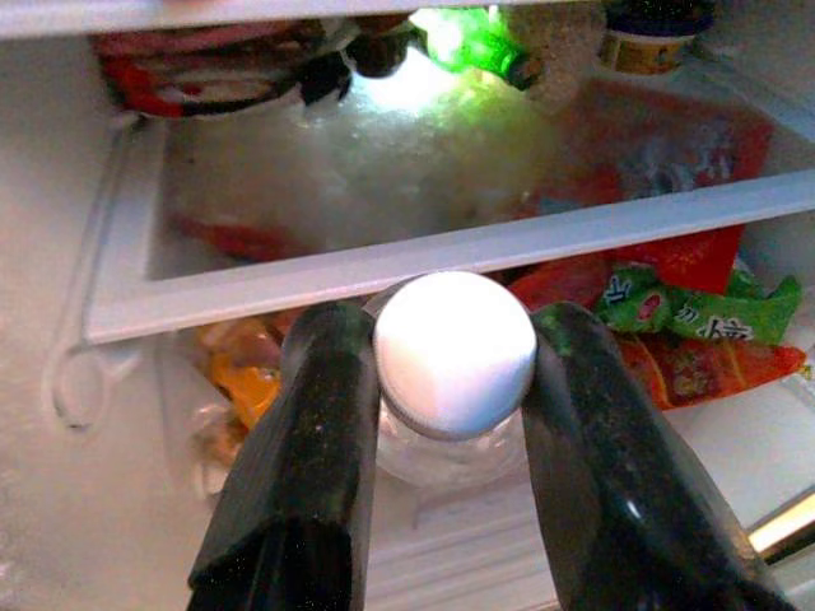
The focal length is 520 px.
First claim: the bottle seen at [462, 38] is nearer the camera than the white cap seen at [453, 336]. Second claim: the white cap seen at [453, 336] is nearer the camera than the bottle seen at [462, 38]. Which is true, the second claim or the first claim? -> the second claim
Using the usual image convention with the origin at the top-left corner, which has a smaller row index: the bottle seen at [462, 38] or the white cap seen at [453, 336]? -> the bottle
If both were identical tools, which would look smaller to this wrist camera, the white cap seen at [453, 336] or the bottle seen at [462, 38]? -> the bottle
